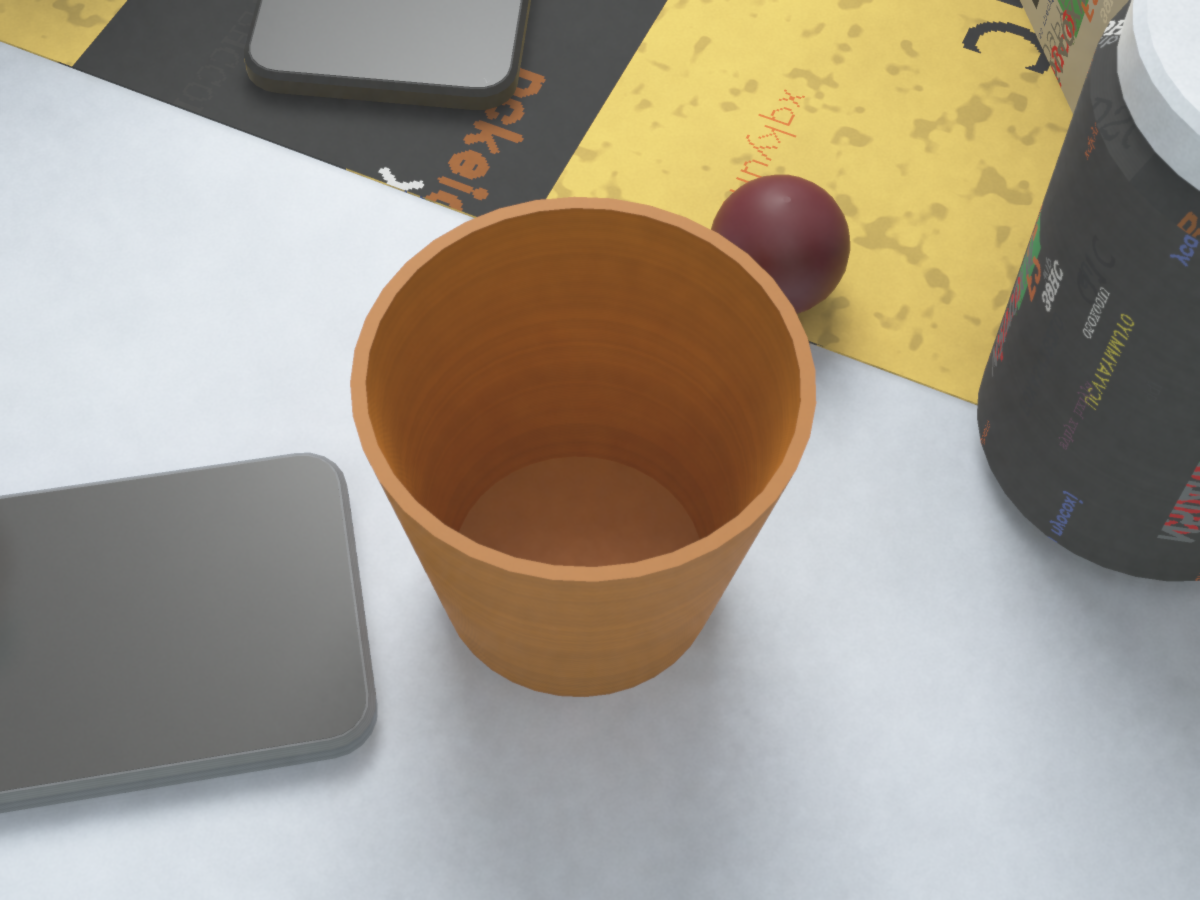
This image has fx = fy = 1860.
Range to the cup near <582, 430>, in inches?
It's about 17.0 in away.
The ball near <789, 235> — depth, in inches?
That's 17.3 in.
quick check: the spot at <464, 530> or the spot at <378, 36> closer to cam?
The closer one is the spot at <464, 530>.
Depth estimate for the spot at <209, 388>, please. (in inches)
Depth: 17.8 in.
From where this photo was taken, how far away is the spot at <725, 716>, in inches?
Maybe 16.1 in.
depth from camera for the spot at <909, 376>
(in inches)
The camera is 18.0 in from the spot at <909, 376>.
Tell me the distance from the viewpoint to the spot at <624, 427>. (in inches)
Maybe 16.9 in.
